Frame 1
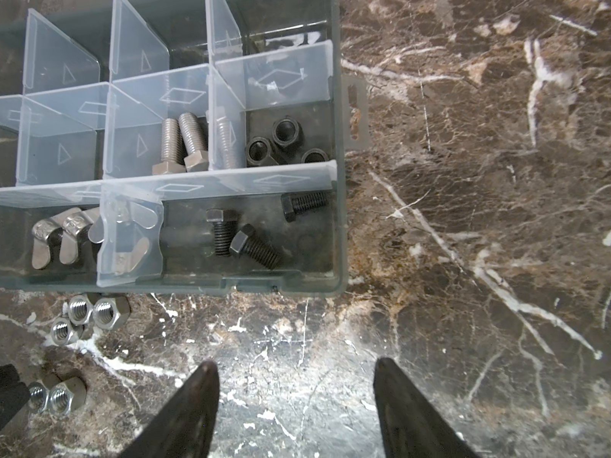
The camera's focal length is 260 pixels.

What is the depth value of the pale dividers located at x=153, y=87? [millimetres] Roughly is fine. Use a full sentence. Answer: Relative to the camera, the pale dividers located at x=153, y=87 sit at a depth of 167 mm.
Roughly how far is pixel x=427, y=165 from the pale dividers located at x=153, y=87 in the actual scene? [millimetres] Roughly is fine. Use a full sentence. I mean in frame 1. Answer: Taking depth into account, pixel x=427, y=165 and the pale dividers located at x=153, y=87 are 194 mm apart.
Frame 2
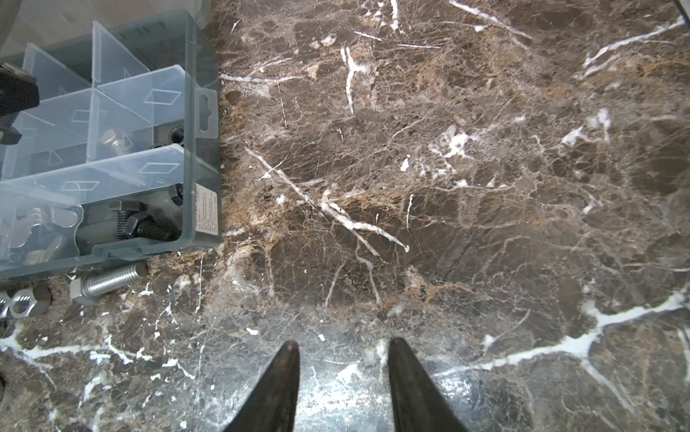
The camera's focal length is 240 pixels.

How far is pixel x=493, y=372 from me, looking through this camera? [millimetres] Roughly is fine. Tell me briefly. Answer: The distance between the lens and pixel x=493, y=372 is 171 mm.
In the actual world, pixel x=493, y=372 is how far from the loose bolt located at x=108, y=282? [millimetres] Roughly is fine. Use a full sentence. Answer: The actual distance between pixel x=493, y=372 and the loose bolt located at x=108, y=282 is close to 311 mm.
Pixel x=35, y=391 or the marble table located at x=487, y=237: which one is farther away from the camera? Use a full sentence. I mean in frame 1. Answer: Of pixel x=35, y=391 and the marble table located at x=487, y=237, the one farther from the camera is pixel x=35, y=391.
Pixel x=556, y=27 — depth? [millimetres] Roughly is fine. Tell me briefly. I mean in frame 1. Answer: From the lens, pixel x=556, y=27 is about 178 mm away.
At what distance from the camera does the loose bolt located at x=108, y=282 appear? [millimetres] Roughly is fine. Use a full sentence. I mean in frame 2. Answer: As far as I can tell, the loose bolt located at x=108, y=282 is 204 mm from the camera.
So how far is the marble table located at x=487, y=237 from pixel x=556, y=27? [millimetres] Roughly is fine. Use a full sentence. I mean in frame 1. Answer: The marble table located at x=487, y=237 and pixel x=556, y=27 are 142 mm apart.
